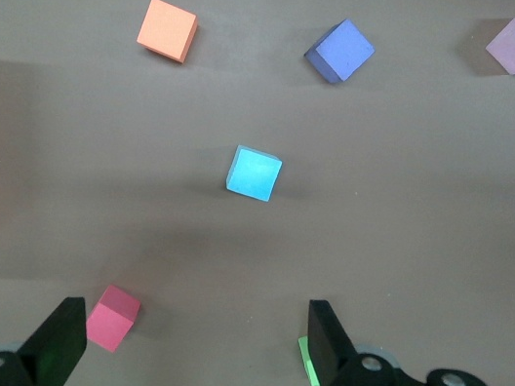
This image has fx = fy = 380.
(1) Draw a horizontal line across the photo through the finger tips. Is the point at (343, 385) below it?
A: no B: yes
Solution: B
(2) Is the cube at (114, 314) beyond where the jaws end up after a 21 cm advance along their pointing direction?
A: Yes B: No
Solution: A
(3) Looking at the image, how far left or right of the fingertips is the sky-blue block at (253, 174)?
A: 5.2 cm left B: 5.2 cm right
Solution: B
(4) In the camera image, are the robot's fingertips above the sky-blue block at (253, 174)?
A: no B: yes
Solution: A
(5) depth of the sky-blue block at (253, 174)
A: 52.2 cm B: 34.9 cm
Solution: A
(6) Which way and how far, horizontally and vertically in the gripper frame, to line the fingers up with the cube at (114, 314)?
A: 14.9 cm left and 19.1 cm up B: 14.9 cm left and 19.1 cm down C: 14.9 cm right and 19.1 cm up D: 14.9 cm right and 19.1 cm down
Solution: B
